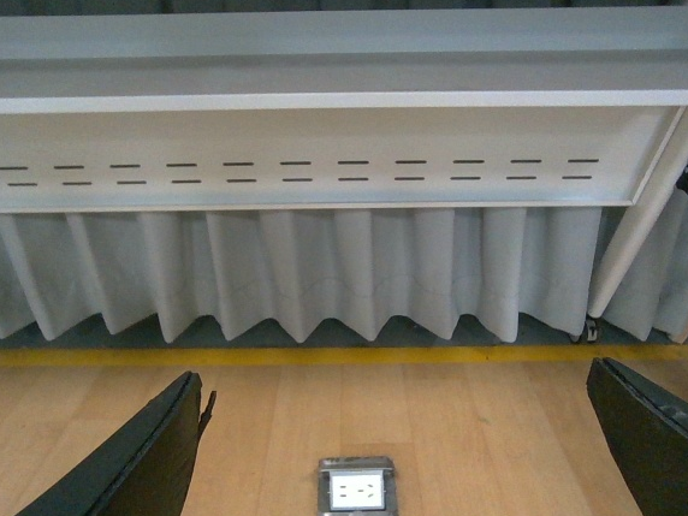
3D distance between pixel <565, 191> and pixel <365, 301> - 390 mm.
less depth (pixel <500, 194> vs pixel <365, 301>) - Pixel <500, 194>.
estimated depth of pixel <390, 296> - 924 mm.
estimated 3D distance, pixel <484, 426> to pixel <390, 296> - 284 mm.
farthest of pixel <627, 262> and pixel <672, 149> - Pixel <627, 262>.
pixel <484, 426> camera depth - 804 mm.
